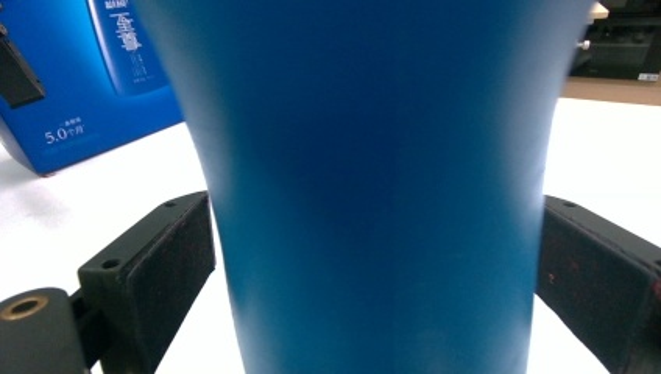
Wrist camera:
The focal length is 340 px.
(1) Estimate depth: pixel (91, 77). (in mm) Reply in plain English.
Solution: Pixel (91, 77) is at a depth of 325 mm.
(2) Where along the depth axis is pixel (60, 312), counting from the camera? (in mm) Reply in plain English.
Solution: In camera coordinates, pixel (60, 312) has a depth of 54 mm.
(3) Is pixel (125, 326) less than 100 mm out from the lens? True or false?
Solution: True
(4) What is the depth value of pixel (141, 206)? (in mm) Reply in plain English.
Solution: Pixel (141, 206) appears at a camera distance of 251 mm.
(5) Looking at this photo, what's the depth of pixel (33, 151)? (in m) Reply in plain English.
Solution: The estimated depth of pixel (33, 151) from the camera is 0.305 m.
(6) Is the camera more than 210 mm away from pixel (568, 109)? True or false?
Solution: True
